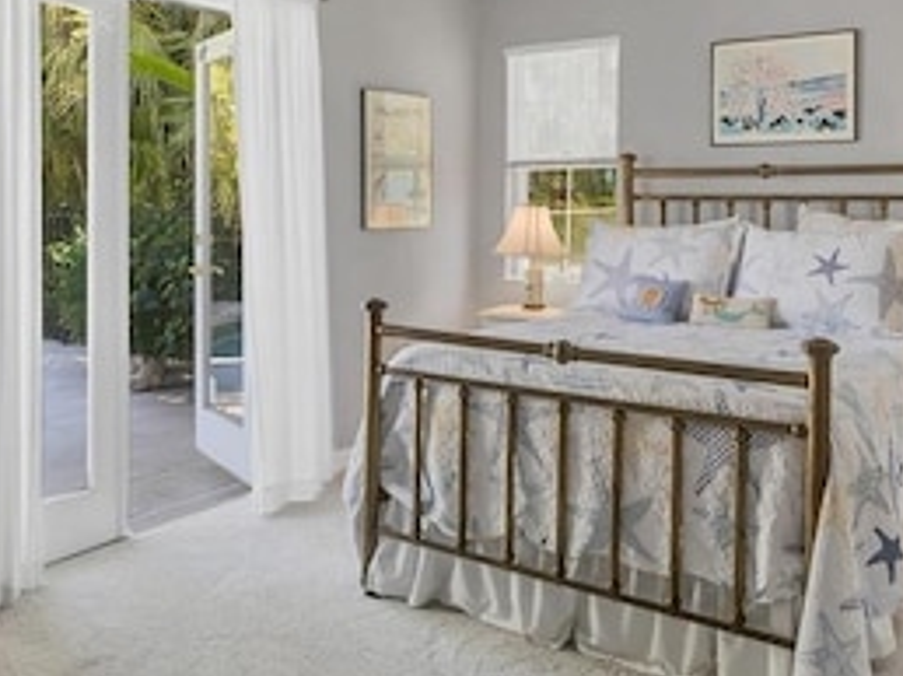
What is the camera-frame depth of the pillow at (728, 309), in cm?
385.5
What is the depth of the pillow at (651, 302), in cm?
409.0
